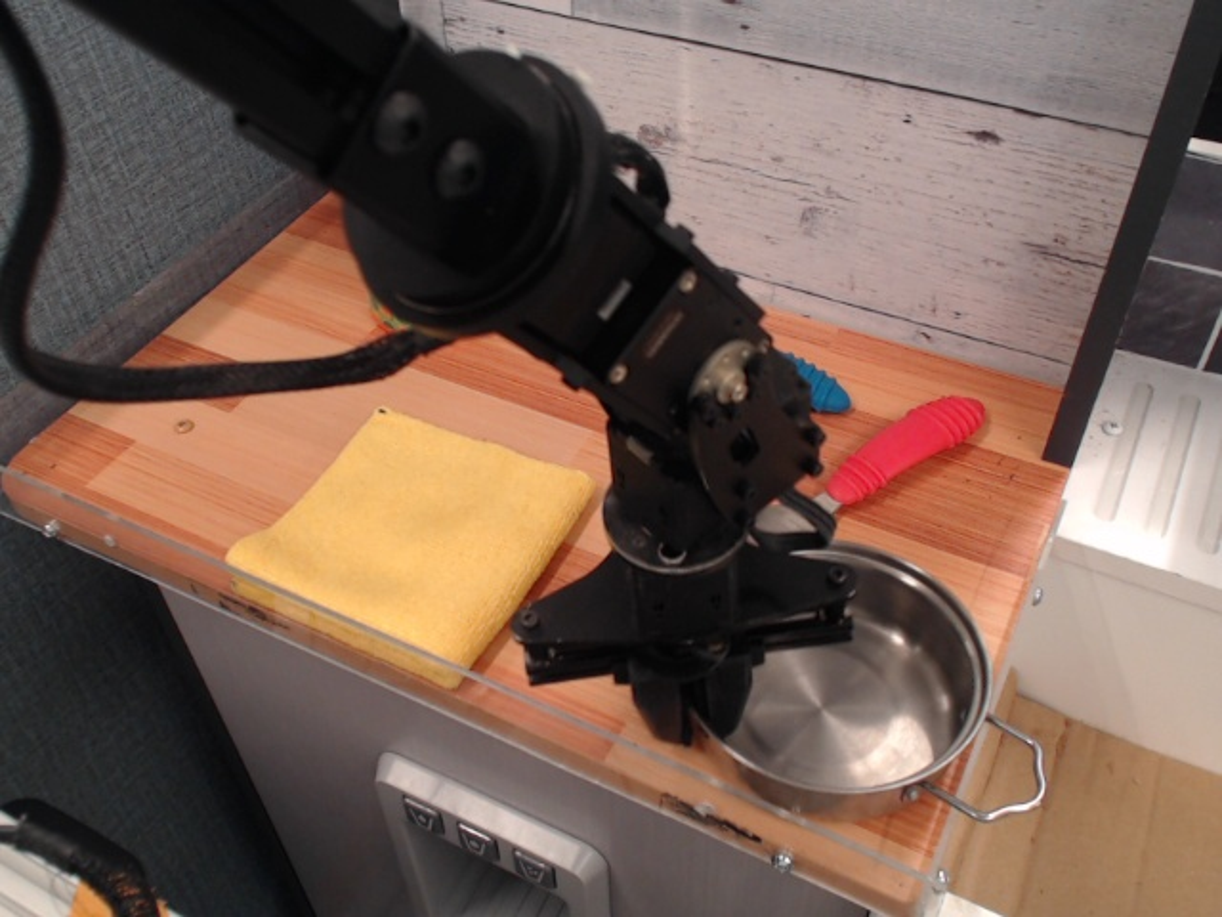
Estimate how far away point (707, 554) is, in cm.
29.7
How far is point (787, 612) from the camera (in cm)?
35.7
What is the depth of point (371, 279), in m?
0.200
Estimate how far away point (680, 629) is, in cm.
33.6
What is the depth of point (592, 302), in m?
0.219
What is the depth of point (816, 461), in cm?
30.0
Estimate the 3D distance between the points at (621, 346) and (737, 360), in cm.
3.8
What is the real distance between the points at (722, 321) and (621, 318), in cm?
2.6
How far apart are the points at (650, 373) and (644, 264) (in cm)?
2.2
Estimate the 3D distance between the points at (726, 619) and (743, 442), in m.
0.073
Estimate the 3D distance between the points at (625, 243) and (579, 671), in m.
0.176
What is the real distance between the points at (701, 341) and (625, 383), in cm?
2.1
